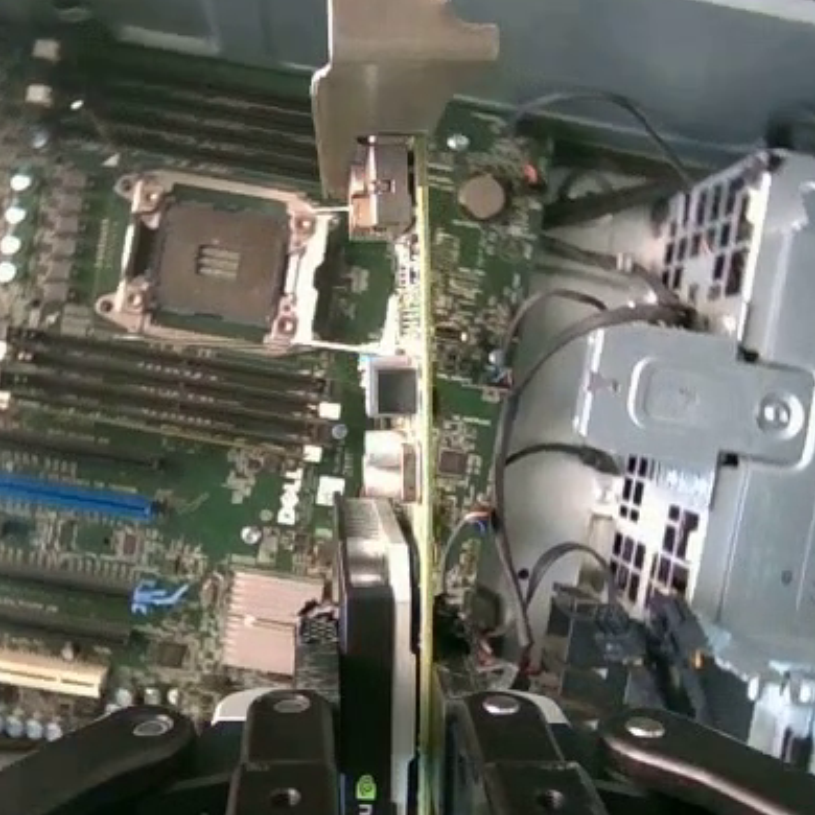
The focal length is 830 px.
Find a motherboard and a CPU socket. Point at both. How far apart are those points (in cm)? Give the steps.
Motherboard: at (143, 350), depth ≈ 37.5 cm
CPU socket: at (222, 255), depth ≈ 37.6 cm
Offset across the image ≈ 5.6 cm
Depth offset = 37.6 - 37.5 = 0.1 cm
Distance = √(offset across the image² + depth offset²) = √(5.6² + 0.1²) = 5.6 cm
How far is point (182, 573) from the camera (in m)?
0.380
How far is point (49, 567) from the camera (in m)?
0.378
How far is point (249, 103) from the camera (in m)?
0.374
